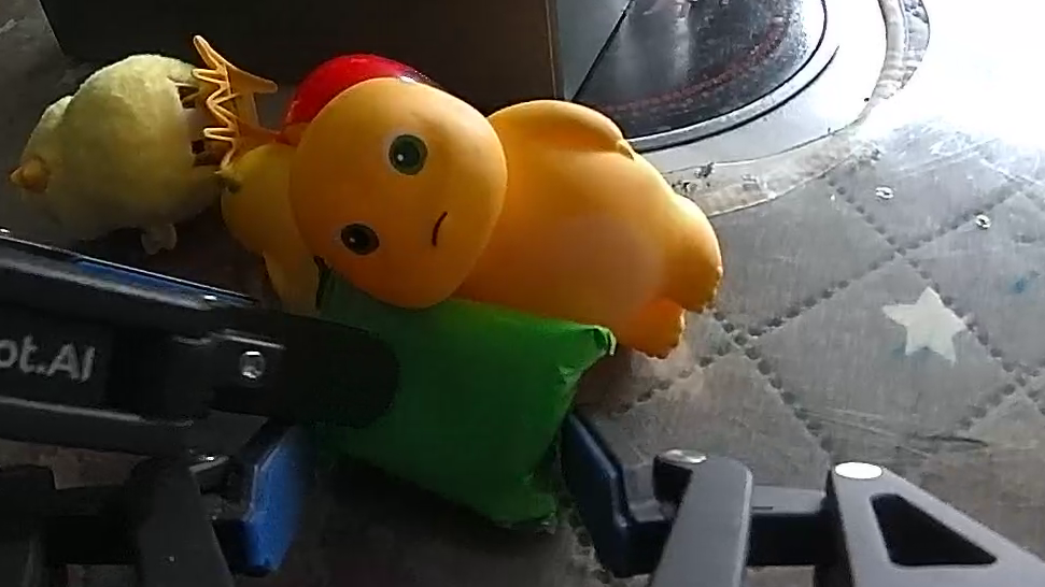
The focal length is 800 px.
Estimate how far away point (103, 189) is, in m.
0.230
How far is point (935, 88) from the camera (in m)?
0.245
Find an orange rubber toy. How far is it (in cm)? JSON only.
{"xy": [493, 203], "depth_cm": 14.4}
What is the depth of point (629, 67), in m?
0.294
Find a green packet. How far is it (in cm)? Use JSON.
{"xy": [472, 407], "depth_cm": 15.3}
